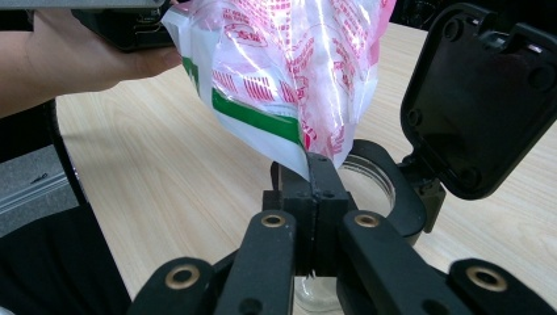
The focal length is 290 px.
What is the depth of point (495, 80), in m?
0.112
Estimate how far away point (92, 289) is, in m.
0.292
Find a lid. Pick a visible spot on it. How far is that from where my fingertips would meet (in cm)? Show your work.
Where the fingertips would meet: pixel (300, 179), depth ≈ 11.2 cm
Lid: pixel (478, 110), depth ≈ 12.1 cm
Ahead = object depth - fingertip depth = 12.1 - 11.2 = 0.9 cm
Right of the fingertips ≈ 7.7 cm
Down from the fingertips ≈ -2.9 cm
Total distance = √(ahead² + right² + down²) = √(0.9² + 7.7² + (-2.9)²) = 8.3 cm
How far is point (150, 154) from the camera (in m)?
0.315
